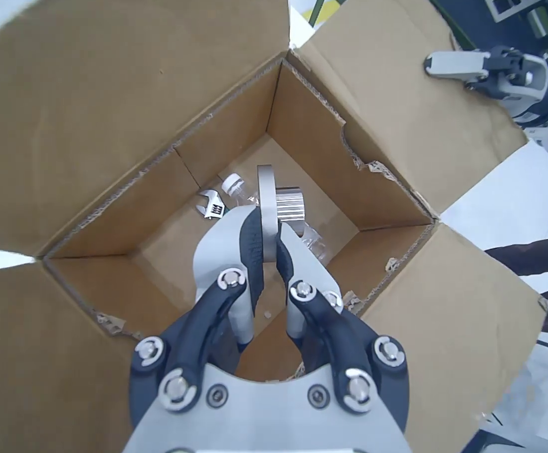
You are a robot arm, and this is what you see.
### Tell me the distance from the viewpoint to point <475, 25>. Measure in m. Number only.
0.869

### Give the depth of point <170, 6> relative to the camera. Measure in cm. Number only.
16.2

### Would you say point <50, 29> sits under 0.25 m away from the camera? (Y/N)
Y

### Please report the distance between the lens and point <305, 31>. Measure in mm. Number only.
483

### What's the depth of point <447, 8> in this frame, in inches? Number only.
35.1

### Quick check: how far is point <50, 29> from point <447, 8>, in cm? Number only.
137.7

